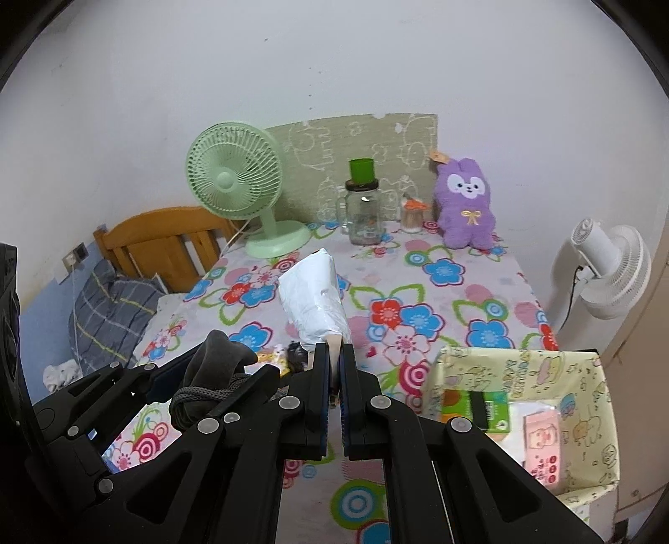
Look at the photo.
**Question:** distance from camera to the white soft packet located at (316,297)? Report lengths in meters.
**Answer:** 0.132

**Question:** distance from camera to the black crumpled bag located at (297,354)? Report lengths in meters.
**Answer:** 0.317

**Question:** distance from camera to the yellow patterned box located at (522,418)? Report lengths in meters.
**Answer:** 0.206

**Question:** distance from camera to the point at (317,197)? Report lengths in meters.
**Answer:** 0.666

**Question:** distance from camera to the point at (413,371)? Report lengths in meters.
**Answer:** 0.305

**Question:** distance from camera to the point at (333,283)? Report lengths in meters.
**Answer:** 0.142

